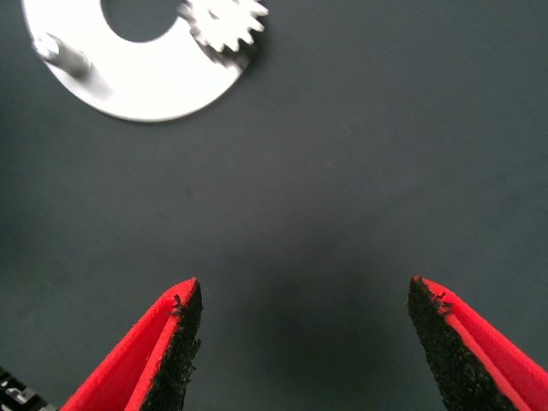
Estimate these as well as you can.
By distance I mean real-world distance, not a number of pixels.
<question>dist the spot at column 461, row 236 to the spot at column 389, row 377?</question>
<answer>3.9 in</answer>
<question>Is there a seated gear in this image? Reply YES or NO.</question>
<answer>YES</answer>
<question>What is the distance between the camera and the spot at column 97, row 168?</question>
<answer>7.7 in</answer>
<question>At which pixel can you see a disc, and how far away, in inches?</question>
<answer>column 146, row 86, 7.3 in</answer>
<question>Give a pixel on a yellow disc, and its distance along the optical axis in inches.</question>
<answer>not in this picture</answer>
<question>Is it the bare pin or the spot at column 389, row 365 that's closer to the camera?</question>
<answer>the bare pin</answer>
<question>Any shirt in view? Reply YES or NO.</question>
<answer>NO</answer>
